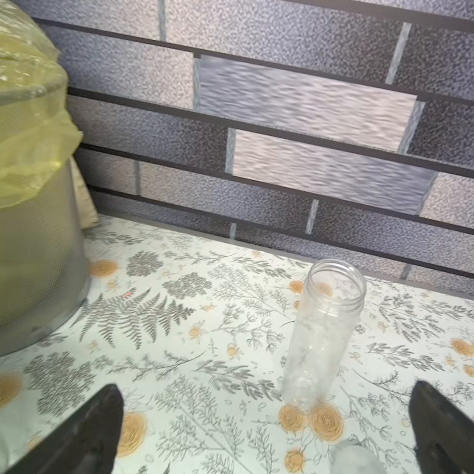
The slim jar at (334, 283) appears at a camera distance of 27.3 centimeters.
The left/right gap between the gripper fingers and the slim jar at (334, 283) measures 6.6 centimeters right.
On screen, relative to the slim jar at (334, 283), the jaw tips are lower.
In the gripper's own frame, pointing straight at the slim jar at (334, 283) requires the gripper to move down.
